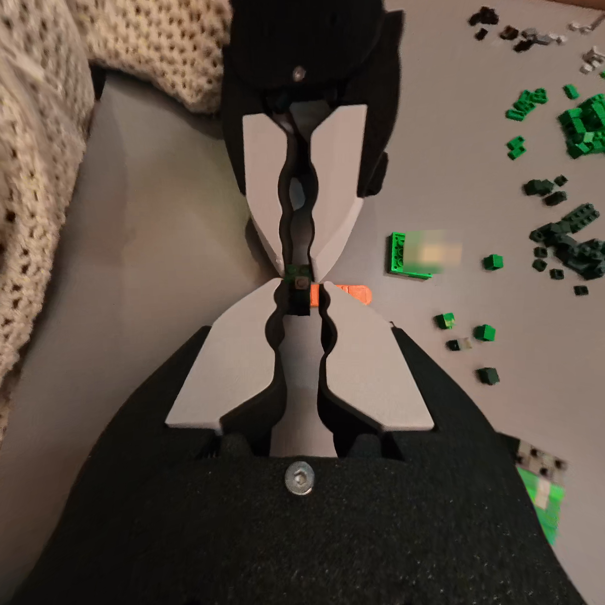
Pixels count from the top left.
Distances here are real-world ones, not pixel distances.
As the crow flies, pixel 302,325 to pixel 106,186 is 7.0 inches.
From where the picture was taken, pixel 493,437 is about 2.4 inches away.
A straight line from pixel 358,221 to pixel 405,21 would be 9.3 inches long.
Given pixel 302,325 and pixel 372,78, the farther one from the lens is pixel 302,325.
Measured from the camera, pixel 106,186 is 7.4 inches away.
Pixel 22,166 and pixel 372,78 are 6.8 inches apart.
